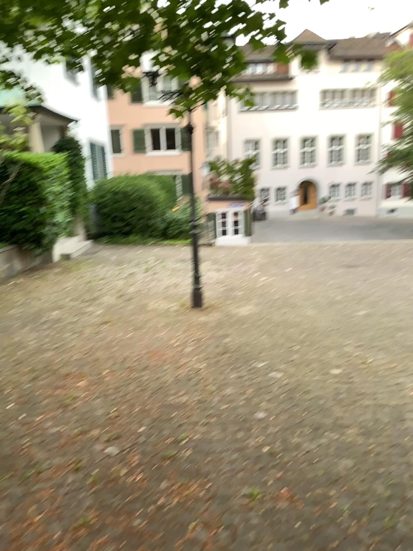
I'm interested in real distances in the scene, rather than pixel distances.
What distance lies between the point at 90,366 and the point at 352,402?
239 cm

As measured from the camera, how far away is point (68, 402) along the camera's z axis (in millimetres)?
3572

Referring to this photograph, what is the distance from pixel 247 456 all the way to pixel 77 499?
3.26ft

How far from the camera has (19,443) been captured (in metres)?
2.98

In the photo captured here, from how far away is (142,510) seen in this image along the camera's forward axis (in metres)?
2.29

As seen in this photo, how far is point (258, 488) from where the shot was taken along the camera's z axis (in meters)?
2.44

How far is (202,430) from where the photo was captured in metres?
3.09

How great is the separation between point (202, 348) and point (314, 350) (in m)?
1.15

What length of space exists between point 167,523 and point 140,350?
8.74ft

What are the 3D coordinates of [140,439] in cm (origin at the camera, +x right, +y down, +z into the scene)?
(-44, 108, 299)

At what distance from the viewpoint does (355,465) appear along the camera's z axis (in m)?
2.63

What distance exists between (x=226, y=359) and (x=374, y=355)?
1.45 meters

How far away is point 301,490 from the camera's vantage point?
2412mm

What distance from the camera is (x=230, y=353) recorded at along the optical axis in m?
4.66

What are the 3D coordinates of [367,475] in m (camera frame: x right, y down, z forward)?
(0.88, 1.11, 2.52)

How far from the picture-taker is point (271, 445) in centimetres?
287

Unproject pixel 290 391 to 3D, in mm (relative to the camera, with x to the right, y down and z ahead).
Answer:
(666, 945, 3678)
